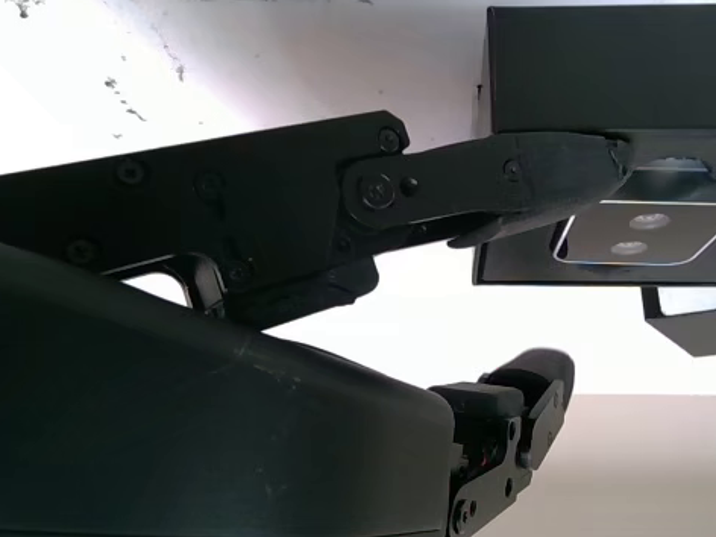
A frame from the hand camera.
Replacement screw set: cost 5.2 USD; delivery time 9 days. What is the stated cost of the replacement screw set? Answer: The stated cost of the replacement screw set is 5.2 USD.
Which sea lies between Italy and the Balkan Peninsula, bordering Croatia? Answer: The Adriatic Sea lies between Italy and the Balkan Peninsula.
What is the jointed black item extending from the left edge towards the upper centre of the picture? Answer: It is a mechanical finger, apparently belonging to a robotic gripper.
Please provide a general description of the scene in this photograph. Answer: The photograph shows black, jointed mechanical fingers with visible screws extending in from the left against a bright, pale background. A dark, angular object with a light-outlined panel is visible at the upper right. Small dark marks appear on the pale surface at the upper left.
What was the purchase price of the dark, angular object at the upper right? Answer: The photograph cannot show that.
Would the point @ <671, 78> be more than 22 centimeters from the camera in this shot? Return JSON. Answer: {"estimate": false}
